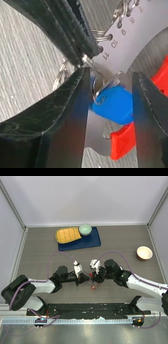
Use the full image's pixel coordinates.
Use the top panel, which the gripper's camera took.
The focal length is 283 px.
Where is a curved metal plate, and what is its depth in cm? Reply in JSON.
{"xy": [138, 27], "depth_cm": 20.2}
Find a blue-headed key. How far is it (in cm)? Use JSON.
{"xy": [115, 105], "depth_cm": 17.3}
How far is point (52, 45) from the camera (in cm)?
23.9
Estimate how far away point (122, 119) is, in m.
0.18
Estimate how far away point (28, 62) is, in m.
0.24
